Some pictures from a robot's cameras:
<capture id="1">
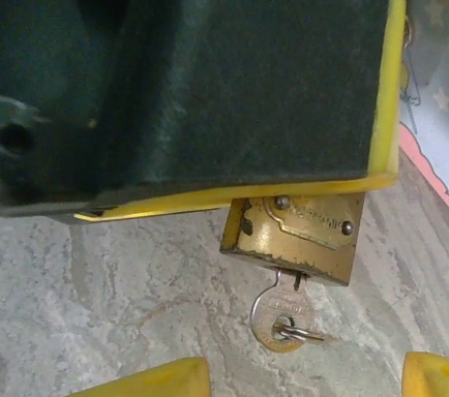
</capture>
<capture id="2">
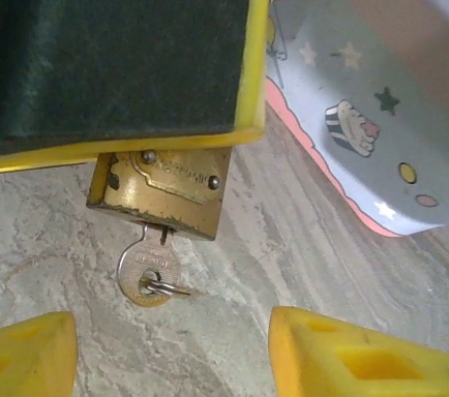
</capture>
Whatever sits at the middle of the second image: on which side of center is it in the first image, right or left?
Right.
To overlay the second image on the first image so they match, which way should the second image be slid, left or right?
Right.
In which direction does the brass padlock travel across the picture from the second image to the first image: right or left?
Right.
